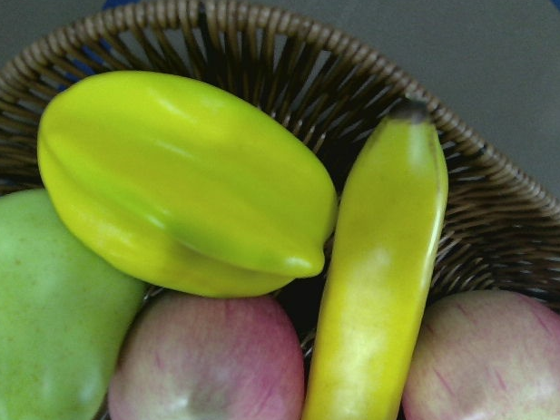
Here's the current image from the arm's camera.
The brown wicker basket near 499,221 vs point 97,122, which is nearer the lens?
point 97,122
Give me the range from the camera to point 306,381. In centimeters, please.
about 17.7 centimeters
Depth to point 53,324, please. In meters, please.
about 0.135 meters
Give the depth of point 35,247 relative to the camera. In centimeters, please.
about 13.8 centimeters
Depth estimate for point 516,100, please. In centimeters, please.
about 18.3 centimeters
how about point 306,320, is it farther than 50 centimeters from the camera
no
